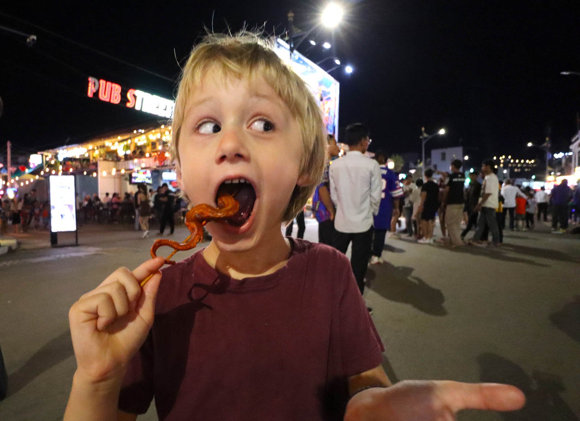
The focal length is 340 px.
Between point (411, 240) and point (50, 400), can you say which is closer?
point (50, 400)

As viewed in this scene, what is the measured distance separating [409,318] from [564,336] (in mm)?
1442

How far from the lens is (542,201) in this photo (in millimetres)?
15523

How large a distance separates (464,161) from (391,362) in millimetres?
65314

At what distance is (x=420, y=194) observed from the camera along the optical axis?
30.8ft

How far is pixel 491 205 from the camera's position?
808 centimetres

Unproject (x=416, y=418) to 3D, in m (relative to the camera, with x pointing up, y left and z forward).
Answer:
(-0.47, -0.28, 0.77)

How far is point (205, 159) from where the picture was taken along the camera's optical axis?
0.98 metres

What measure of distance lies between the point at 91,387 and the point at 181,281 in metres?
0.38

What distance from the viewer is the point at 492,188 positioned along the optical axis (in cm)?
801

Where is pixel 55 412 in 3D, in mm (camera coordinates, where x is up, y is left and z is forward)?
(-1365, 1585, 2322)

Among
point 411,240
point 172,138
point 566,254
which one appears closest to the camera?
point 172,138

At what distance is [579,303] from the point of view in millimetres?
4301

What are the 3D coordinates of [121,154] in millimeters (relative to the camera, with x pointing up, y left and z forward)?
(4100, 12274, 24969)

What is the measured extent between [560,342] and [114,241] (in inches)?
414

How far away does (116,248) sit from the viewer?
9.00 meters

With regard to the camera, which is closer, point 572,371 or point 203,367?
point 203,367

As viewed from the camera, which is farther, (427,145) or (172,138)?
(427,145)

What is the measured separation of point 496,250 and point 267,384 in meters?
8.51

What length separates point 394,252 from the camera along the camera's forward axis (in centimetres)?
792

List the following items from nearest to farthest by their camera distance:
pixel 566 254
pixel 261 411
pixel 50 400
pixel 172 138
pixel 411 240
pixel 261 411
pixel 172 138
pixel 50 400
pixel 566 254
pixel 411 240

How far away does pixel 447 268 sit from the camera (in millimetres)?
6234

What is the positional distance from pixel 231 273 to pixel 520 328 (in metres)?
3.73
